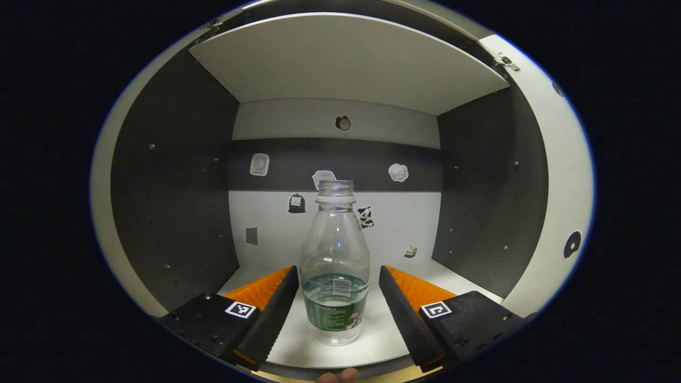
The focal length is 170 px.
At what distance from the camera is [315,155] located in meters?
0.317

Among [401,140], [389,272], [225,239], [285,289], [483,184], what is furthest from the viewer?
[401,140]

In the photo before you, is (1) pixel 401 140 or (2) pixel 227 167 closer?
(2) pixel 227 167

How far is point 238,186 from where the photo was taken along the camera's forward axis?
0.967 feet

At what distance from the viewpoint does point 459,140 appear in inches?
11.72

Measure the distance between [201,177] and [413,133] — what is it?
0.438 meters

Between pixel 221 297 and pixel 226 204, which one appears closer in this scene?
pixel 221 297

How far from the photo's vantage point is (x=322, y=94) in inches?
11.87

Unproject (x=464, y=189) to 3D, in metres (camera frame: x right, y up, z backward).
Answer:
(0.268, 0.010, -0.294)

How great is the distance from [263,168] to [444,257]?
0.469 meters

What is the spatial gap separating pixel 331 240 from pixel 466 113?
0.396 meters

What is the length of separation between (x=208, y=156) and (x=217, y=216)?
12.5cm

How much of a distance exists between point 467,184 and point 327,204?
31.7cm

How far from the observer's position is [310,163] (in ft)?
1.037

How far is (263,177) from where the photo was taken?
30.2 cm

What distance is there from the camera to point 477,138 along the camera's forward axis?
0.793ft

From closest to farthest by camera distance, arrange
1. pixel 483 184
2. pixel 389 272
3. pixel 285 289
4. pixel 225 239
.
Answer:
pixel 285 289 < pixel 389 272 < pixel 483 184 < pixel 225 239

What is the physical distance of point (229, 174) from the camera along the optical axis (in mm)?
290

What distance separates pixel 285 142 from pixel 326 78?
16.0cm

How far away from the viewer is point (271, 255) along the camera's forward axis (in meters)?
0.317

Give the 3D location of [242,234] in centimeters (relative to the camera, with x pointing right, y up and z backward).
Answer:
(-20.3, -9.8, -30.4)

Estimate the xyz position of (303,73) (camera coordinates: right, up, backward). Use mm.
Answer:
(-62, 233, -217)
